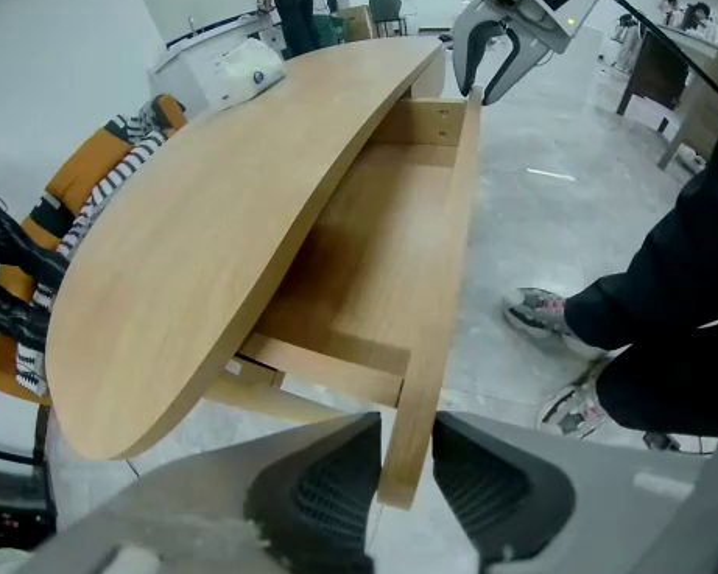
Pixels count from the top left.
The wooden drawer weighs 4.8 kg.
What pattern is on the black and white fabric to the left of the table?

It has black and white stripes.

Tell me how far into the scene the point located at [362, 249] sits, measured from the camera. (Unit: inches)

8.9 inches

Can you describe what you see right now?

My gripper is at the front panel of an open, empty wooden drawer under a light wood tabletop, with another robot gripper at the far end and a person standing on the right.

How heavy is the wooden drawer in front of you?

The wooden drawer weighs 4.8 kg.

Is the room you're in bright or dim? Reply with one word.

Bright

